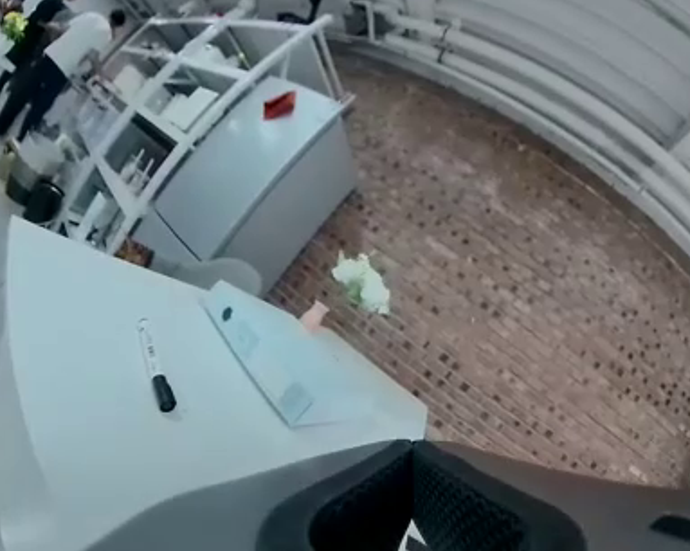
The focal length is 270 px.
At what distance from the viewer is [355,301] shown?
26.18 inches

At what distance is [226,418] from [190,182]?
1265mm

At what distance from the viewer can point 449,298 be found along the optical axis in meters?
1.401

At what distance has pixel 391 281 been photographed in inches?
59.52

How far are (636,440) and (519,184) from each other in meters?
1.793

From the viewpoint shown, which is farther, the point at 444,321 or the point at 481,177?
the point at 481,177

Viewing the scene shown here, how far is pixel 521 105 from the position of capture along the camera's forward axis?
1402 millimetres

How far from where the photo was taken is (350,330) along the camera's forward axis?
1.504 m

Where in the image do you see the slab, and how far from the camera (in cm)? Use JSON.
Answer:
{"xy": [265, 362], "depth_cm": 41.8}

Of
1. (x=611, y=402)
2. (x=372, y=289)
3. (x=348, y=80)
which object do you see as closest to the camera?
(x=372, y=289)

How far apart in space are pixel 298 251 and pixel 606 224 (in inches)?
76.36

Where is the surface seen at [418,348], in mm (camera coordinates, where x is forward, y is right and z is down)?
(1377, 386, 389)

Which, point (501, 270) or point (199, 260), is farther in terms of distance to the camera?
point (501, 270)

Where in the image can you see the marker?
(154, 368)

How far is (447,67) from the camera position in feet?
5.203

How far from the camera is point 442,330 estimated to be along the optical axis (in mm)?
1367

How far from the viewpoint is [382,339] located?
4.732 feet

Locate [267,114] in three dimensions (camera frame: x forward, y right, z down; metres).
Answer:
(1.203, -0.376, -0.737)

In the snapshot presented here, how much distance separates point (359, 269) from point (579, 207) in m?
1.594
